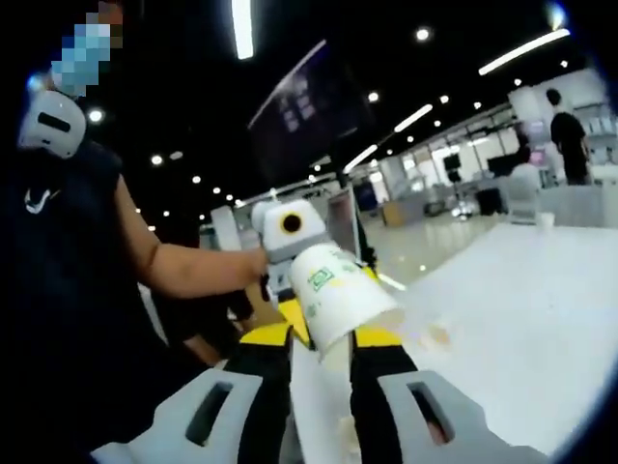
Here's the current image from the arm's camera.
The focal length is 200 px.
Answer this for the image: pixel (x=476, y=201) closer to the camera than pixel (x=449, y=378)? (yes/no)
no
Depth reading at pixel (x=237, y=242)?
603.5 cm
What's the depth to pixel (x=304, y=180)?
649.9 cm
in the picture how much farther away pixel (x=469, y=263) is than pixel (x=188, y=267)
32.8 cm
camera to pixel (x=272, y=275) distance pls
22.8 cm
how far is it pixel (x=476, y=201) to pixel (x=304, y=180)
517.8 cm
How far off is pixel (x=449, y=378) from pixel (x=237, y=242)?
641.1 cm
